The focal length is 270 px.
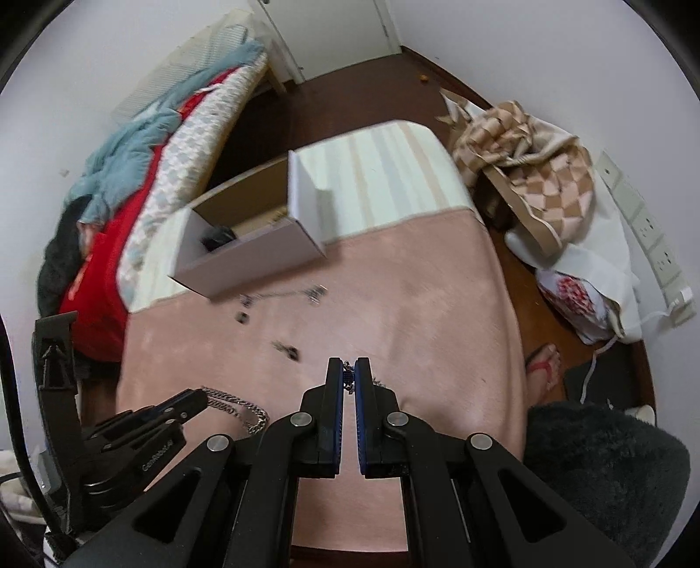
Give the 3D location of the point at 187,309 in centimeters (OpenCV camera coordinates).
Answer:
(-23.3, 1.8, 33.9)

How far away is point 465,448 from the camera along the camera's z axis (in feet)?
0.197

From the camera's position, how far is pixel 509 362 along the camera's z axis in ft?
0.643

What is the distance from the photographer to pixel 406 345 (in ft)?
0.745

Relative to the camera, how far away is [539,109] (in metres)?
0.538

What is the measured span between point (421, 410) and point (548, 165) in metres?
0.653

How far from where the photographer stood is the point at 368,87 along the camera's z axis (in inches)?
51.87

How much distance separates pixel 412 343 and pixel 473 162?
51.4 centimetres

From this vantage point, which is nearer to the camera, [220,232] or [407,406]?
[407,406]

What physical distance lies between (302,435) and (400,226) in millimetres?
247

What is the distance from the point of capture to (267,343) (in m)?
0.272

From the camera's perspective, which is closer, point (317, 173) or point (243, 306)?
point (243, 306)

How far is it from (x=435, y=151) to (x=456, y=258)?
0.162 metres

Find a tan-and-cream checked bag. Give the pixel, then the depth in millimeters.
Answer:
[547, 175], 475 millimeters

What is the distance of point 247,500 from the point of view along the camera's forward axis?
1.66 inches

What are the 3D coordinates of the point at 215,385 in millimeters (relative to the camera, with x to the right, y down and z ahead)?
(-154, 102, 273)

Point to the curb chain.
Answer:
(236, 404)

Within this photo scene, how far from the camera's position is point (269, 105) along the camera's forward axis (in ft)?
5.454

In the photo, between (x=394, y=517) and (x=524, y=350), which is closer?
(x=394, y=517)
